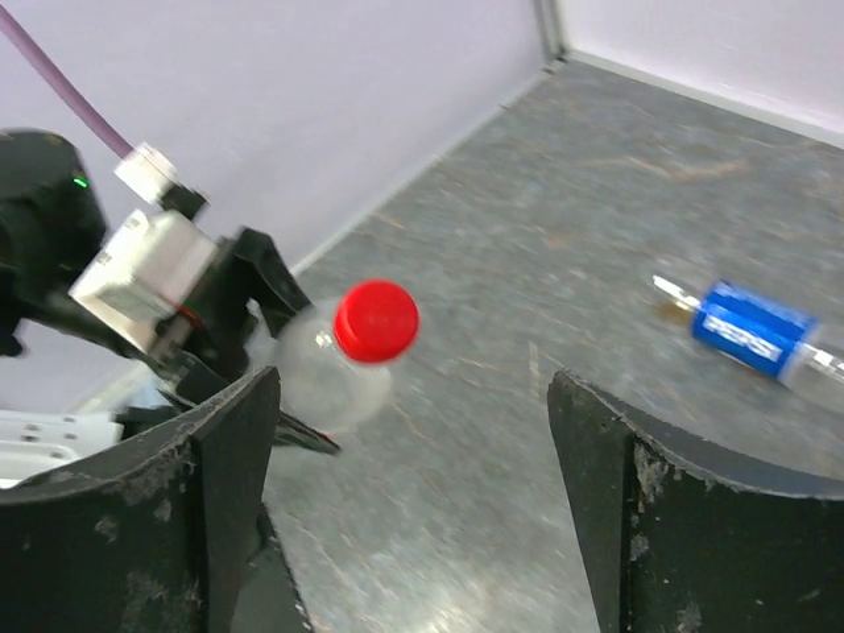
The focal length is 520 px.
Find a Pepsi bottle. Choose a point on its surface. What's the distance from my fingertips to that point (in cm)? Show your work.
Where the fingertips would meet: pixel (412, 379), depth ≈ 14.9 cm
Pepsi bottle: pixel (745, 330), depth ≈ 40.7 cm
Ahead = object depth − fingertip depth = 40.7 − 14.9 = 25.8 cm
Right of the fingertips ≈ 26.1 cm
Down from the fingertips ≈ -0.8 cm
Straight-line distance = √(ahead² + right² + down²) = √(25.8² + 26.1² + (-0.8)²) = 36.7 cm
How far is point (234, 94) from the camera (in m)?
0.653
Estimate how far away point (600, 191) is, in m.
0.616
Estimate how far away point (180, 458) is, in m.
0.089
